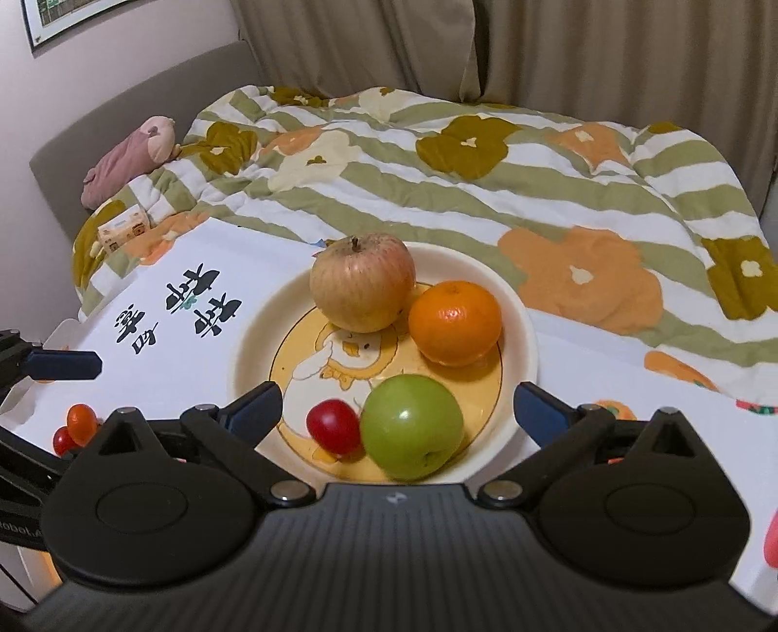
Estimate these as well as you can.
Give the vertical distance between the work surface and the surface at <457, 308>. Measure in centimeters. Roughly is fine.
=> It's 5 cm up.
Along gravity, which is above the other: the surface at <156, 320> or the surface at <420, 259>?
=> The surface at <420, 259> is higher.
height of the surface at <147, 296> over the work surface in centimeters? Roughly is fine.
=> Its height is 0 cm.
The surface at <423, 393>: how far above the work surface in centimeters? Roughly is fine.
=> Its height is 6 cm.
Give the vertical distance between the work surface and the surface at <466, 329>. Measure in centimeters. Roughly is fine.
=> Its height is 5 cm.
